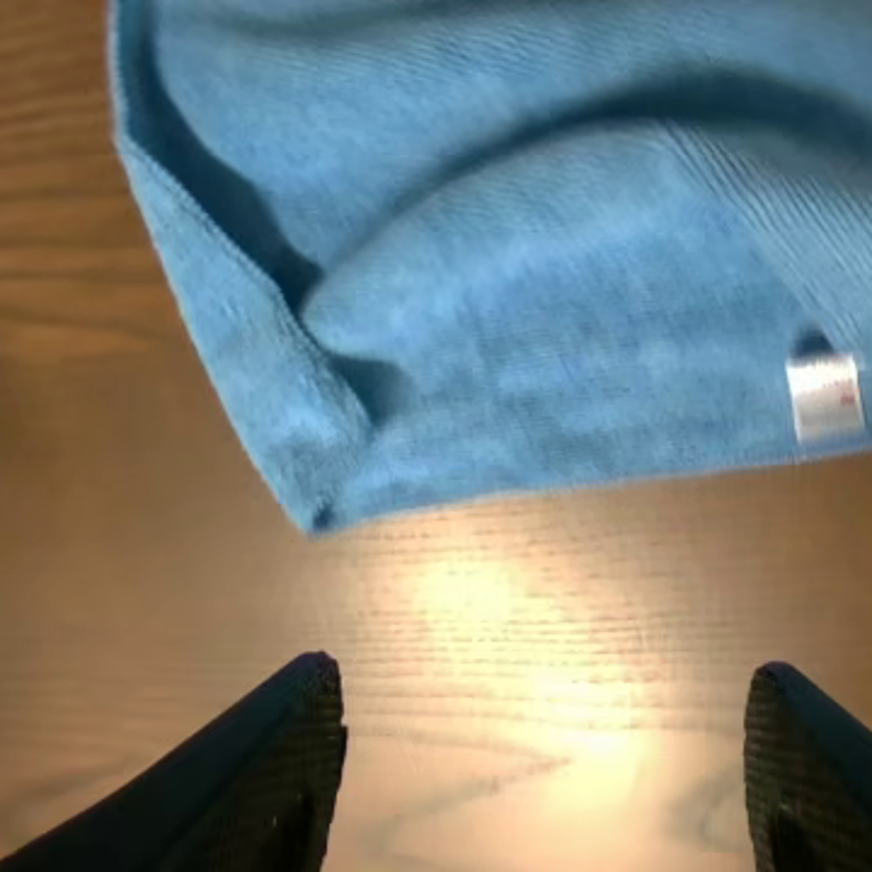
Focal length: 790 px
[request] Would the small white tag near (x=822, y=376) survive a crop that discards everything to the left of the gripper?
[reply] yes
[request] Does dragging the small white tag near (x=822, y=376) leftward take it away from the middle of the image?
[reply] no
